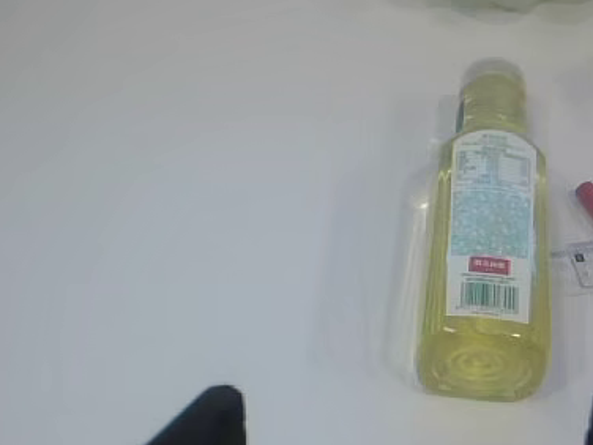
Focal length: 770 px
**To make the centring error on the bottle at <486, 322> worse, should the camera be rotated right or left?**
left

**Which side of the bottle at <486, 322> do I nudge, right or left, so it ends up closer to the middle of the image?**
right

